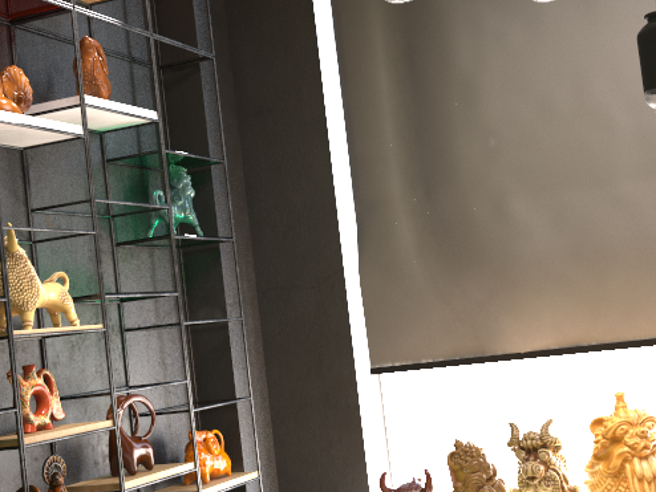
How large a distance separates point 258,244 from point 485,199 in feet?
3.56

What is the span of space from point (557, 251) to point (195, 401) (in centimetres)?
166

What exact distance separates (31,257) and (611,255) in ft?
7.35

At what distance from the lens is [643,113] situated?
183 inches

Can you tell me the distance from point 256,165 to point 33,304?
175 cm

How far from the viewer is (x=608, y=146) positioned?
15.5ft

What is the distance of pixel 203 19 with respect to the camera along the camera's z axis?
17.1ft

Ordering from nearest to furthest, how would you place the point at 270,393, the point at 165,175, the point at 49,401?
1. the point at 49,401
2. the point at 165,175
3. the point at 270,393

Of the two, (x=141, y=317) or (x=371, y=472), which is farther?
(x=371, y=472)

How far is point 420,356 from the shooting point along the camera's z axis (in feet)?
16.5

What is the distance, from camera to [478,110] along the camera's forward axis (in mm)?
4911

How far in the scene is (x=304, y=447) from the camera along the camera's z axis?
5224 mm

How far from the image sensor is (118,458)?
4047 millimetres

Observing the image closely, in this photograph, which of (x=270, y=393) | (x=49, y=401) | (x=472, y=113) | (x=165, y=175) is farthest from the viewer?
(x=270, y=393)

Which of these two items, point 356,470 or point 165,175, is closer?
point 165,175

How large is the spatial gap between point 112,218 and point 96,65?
65cm

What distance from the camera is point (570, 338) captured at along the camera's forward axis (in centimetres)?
476

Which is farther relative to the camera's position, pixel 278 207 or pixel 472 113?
pixel 278 207

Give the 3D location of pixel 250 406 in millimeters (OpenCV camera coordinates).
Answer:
(-336, 699, 5133)

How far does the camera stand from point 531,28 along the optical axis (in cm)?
484

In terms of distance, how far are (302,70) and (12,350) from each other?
7.04 feet

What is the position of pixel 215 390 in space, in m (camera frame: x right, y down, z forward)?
(-0.48, 0.62, 5.07)

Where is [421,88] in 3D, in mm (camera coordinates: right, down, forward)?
(402, -677, 5021)
